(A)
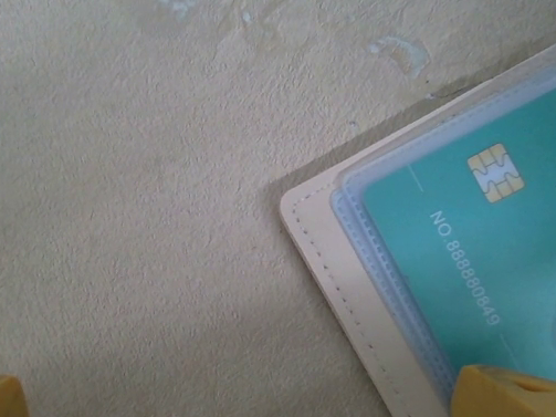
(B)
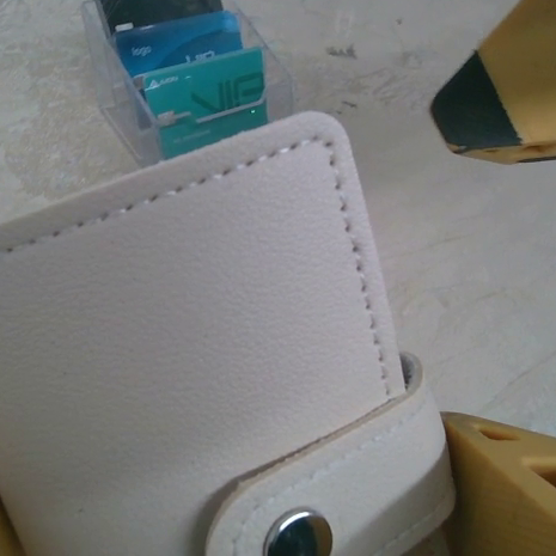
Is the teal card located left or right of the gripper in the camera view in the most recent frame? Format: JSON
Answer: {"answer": "left"}
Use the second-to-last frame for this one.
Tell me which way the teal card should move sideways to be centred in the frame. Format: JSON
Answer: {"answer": "left"}
